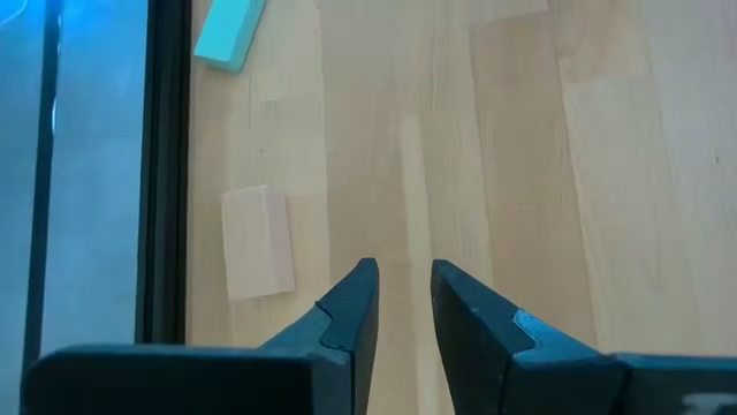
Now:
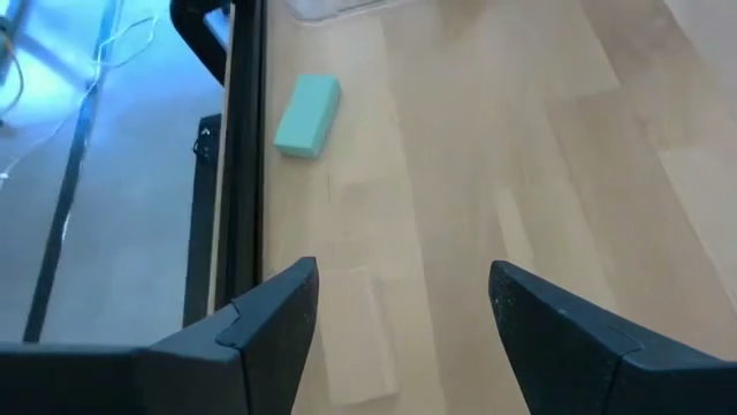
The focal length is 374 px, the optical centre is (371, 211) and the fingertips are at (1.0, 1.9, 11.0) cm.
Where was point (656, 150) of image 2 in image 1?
[563, 84]
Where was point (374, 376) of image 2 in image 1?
[274, 276]
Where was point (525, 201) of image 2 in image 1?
[429, 129]
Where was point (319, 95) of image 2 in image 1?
[239, 1]
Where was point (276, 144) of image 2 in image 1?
[196, 55]
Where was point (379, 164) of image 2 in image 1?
[297, 81]
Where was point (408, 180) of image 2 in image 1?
[323, 100]
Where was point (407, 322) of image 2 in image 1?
[307, 233]
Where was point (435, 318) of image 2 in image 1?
[332, 232]
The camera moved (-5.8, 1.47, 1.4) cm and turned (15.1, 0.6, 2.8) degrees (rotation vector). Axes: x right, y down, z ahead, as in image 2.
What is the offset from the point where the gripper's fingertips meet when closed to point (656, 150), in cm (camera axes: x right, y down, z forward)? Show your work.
Same point in image 1: (563, 84)
Lens distortion: small
Corrected for the turn = (563, 84) rotated by (-15.1, -0.6, -2.8) degrees = (544, 179)
Disparity in x = 544 - 656 = -112 px
Pixels from centre = 544 - 371 = 173 px
Depth = (focal length * move right - pixels from centre * move ahead) / disparity = (374 * (-5.8) - 173 * 1.4) / (-112) = (-2169.2 - 242.2) / (-112) = -2411.4 / (-112) = 21.5 cm
Right of the camera ~ 16.6 cm
Down from the camera ~ -3.5 cm
From the fingertips = (right, down, depth) - fingertips = (16.6, -3.5, 21.5) - (1.0, 1.9, 11.0) = (15.6, -5.4, 10.5) cm
If I closed now, would that point be between the fingertips? no
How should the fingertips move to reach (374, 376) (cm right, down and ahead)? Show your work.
Same point in image 1: (274, 276)
Lens distortion: small
Corrected for the turn = (274, 276) rotated by (-15.1, -0.6, -2.8) degrees = (267, 391)
Disparity in x = 267 - 374 = -107 px
Pixels from centre = 267 - 371 = -104 px
Depth = (focal length * move right - pixels from centre * move ahead) / disparity = (374 * (-5.8) - (-104) * 1.4) / (-107) = (-2169.2 - (-145.6)) / (-107) = -2023.6 / (-107) = 18.9 cm
Right of the camera = (x - centre x) * depth / focal length = (374 - 371) * 18.9 / 374 = 0.2 cm
Down from the camera = (y - centre y) * depth / focal length = (376 - 211) * 18.9 / 374 = 8.3 cm
From the fingertips = (right, down, depth) - fingertips = (0.2, 8.3, 18.9) - (1.0, 1.9, 11.0) = (-0.8, 6.4, 7.9) cm
If I closed now, would that point be between the fingertips? no
